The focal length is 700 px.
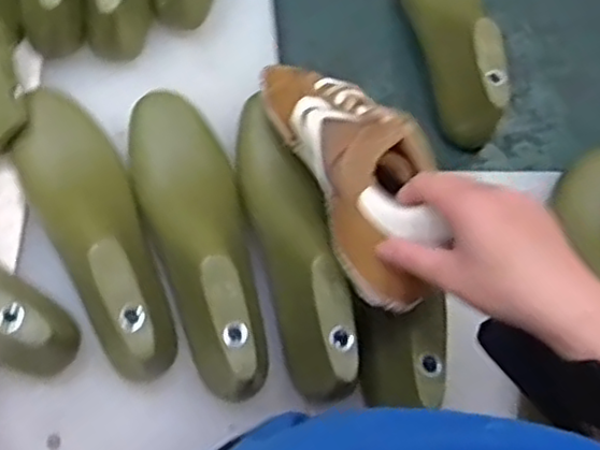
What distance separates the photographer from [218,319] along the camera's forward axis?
1.624 feet

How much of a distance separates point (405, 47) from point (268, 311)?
1.121 feet

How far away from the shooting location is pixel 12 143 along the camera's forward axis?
0.56 m

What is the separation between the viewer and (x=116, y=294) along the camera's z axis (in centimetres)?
48.6

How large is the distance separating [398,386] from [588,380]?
0.506 feet

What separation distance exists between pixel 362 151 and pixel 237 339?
0.507ft

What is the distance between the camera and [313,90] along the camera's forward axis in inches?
22.15

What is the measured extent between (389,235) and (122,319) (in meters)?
0.19

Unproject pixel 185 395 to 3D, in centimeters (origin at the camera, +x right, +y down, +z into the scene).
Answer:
(-9.2, 13.0, 56.1)

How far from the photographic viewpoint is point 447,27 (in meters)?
0.68

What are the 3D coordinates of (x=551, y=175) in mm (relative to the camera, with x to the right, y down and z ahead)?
(219, -49, 670)

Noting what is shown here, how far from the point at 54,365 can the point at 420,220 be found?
0.915 feet

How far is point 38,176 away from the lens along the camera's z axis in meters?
0.53

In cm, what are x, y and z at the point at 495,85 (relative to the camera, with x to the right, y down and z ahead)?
(17.2, -12.9, 65.8)

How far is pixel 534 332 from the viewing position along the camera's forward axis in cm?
40.7

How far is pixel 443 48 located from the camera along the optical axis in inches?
27.06

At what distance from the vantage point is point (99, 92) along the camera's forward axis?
2.061ft

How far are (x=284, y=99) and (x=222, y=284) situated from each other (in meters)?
0.16
